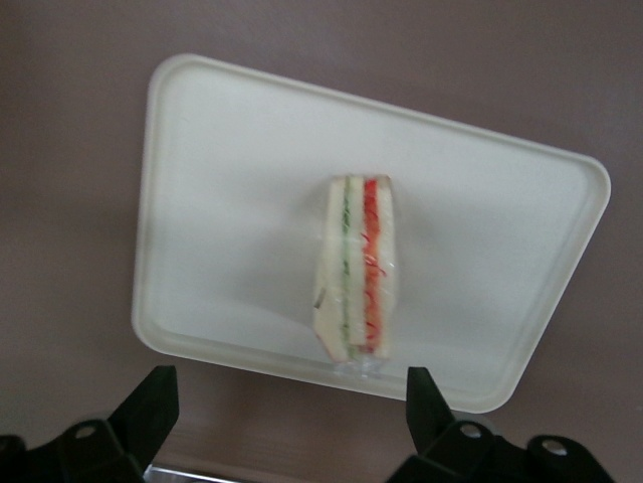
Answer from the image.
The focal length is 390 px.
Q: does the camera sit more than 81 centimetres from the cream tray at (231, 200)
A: Nope.
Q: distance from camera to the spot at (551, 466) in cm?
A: 8.9 centimetres.
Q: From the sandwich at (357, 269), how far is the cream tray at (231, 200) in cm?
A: 12.8 centimetres.
